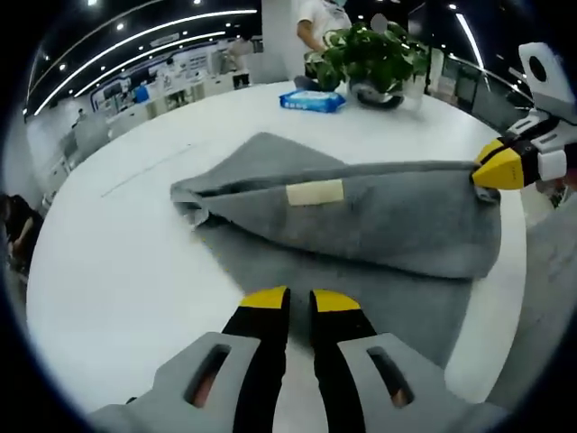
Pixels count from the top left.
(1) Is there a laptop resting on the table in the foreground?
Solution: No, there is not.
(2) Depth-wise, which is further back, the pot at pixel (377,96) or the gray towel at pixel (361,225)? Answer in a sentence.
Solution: I'd go with the pot.
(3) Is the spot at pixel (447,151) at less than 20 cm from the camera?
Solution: Nope.
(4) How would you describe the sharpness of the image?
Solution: The image is somewhat soft, and the background is noticeably blurry.
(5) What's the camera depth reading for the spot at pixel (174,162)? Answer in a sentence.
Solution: I'd estimate 28.8 cm.
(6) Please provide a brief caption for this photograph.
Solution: Robotic grippers handling a gray cloth
